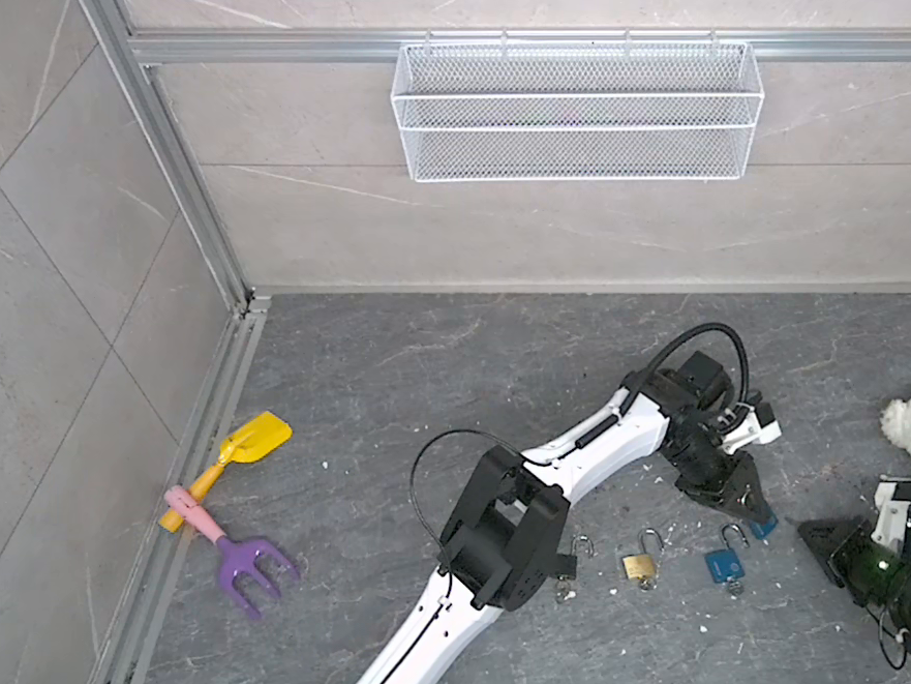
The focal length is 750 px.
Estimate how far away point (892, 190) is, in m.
1.129
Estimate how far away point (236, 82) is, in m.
0.988
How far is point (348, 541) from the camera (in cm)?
95.8
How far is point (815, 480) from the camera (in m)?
1.014
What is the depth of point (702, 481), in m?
0.904
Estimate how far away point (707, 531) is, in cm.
95.4
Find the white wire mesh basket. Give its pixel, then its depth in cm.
(450, 123), 95.5 cm
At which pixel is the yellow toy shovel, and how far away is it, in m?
(268, 434), 1.060 m
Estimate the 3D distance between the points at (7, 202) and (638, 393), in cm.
67.0
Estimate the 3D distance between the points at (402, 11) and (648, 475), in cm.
66.7
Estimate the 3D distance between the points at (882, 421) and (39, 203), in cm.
104.0
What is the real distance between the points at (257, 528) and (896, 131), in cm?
101.1
